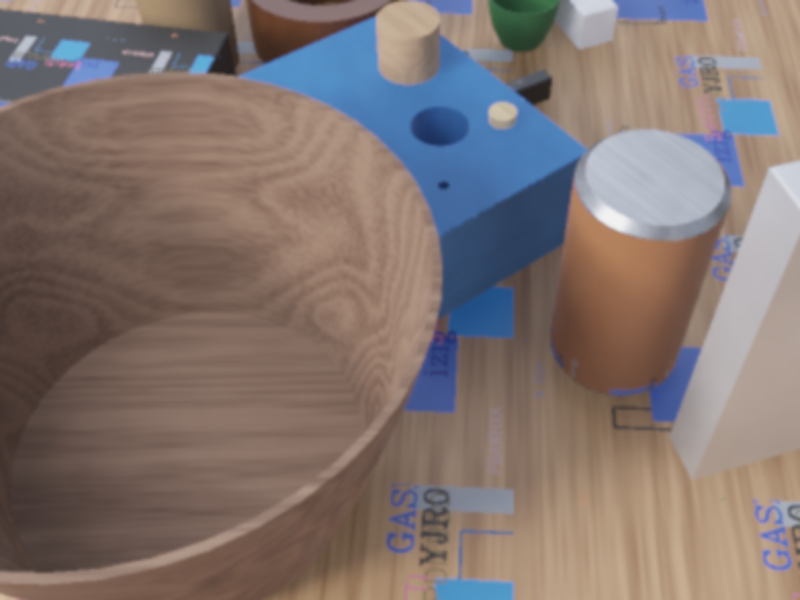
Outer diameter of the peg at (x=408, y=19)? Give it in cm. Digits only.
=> 3.5
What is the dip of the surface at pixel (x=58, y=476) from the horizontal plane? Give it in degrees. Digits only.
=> 0
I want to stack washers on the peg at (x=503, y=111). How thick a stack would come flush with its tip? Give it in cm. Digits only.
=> 0.6
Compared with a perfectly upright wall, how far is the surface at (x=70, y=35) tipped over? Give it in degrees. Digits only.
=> 90
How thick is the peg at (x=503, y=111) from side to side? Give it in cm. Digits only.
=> 1.5
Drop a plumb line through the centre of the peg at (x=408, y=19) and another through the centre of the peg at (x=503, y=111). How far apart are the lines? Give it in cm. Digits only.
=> 6.9
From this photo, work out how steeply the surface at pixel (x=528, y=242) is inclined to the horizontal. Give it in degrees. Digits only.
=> 90
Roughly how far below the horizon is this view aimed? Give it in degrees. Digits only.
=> 51
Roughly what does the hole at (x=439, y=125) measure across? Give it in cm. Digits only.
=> 3.2
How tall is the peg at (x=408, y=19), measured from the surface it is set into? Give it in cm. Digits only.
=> 3.0
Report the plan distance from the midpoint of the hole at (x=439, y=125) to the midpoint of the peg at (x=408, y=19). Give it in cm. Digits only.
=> 5.4
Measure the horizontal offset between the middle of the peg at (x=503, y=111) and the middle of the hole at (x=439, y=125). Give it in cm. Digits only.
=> 3.4
